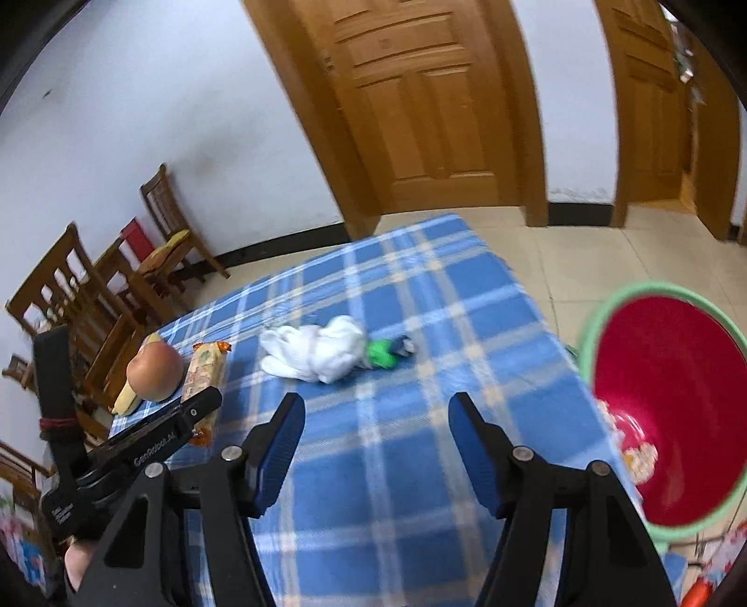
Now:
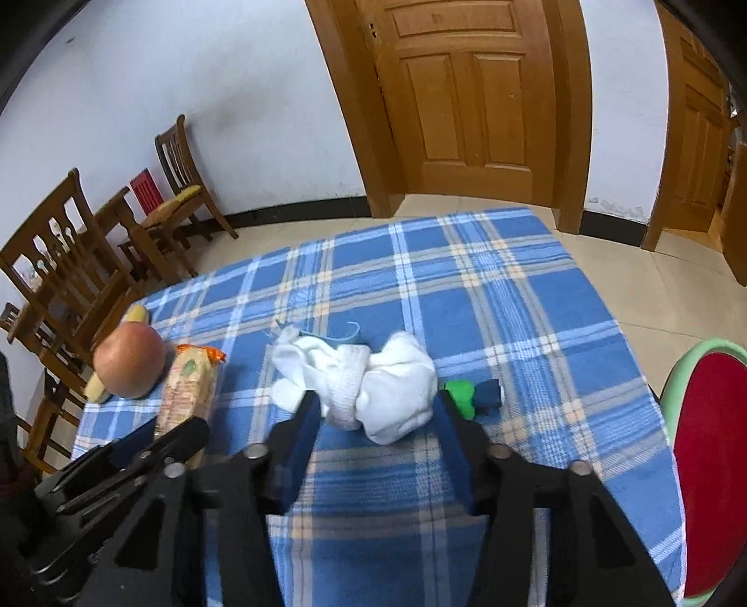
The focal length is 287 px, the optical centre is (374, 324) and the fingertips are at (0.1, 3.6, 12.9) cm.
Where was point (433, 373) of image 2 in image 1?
[361, 336]
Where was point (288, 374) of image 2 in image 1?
[271, 352]
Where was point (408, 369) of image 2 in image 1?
[342, 335]
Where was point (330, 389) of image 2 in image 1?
[293, 351]
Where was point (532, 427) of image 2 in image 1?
[439, 366]
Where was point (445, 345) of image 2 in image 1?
[377, 322]
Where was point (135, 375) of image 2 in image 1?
[161, 380]
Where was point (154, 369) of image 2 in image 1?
[176, 376]
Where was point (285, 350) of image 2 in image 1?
[268, 334]
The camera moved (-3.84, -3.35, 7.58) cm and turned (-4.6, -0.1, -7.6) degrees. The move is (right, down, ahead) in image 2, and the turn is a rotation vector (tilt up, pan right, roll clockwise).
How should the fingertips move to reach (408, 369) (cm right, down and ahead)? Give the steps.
Match in image 1: (342, 335)
Lens distortion: small
With the camera's turn undone = (342, 335) rotated by (4.6, 0.1, 7.6) degrees = (343, 308)
Disparity in x = 343 - 408 = -65 px
Pixels from centre = 343 - 374 = -31 px
Depth = (focal length · move right - pixels from centre · move ahead) / disparity = (287 · (-3.84) - (-31) · 7.58) / (-65) = (-1102.08 - (-234.98)) / (-65) = -867.1 / (-65) = 13.3 cm
Right of the camera = (x - centre x) · depth / focal length = (408 - 374) · 13.3 / 287 = 1.6 cm
Down from the camera = (y - centre y) · depth / focal length = (369 - 324) · 13.3 / 287 = 2.1 cm
From the fingertips = (right, down, depth) - fingertips = (1.6, 2.1, 13.3) - (0.1, 3.6, 12.9) = (1.5, -1.5, 0.4) cm
If I closed now, would that point be between the fingertips? maybe
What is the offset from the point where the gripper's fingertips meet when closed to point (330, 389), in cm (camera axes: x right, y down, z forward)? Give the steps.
Match in image 1: (293, 351)
Lens distortion: small
With the camera's turn undone = (293, 351) rotated by (4.6, 0.1, 7.6) degrees = (292, 317)
Disparity in y = 317 - 389 = -72 px
Pixels from centre = 317 - 324 = -7 px
Depth = (focal length · move down - pixels from centre · move ahead) / disparity = (287 · (-3.35) - (-7) · 7.58) / (-72) = (-961.45 - (-53.06)) / (-72) = -908.39 / (-72) = 12.6 cm
Right of the camera = (x - centre x) · depth / focal length = (330 - 374) · 12.6 / 287 = -1.9 cm
Down from the camera = (y - centre y) · depth / focal length = (389 - 324) · 12.6 / 287 = 2.9 cm
From the fingertips = (right, down, depth) - fingertips = (-1.9, 2.9, 12.6) - (0.1, 3.6, 12.9) = (-2.0, -0.7, -0.3) cm
If I closed now, would that point be between the fingertips? maybe
